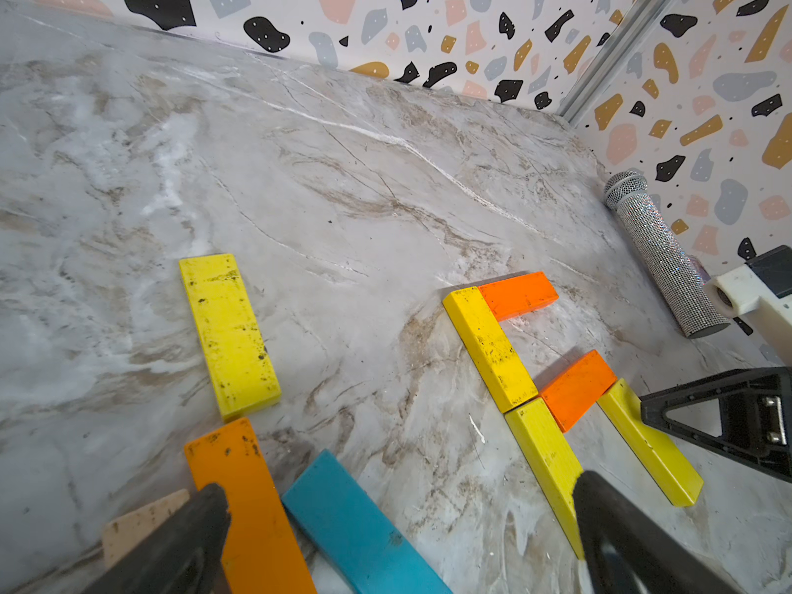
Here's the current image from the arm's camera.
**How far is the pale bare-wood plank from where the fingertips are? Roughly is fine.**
0.11 m.

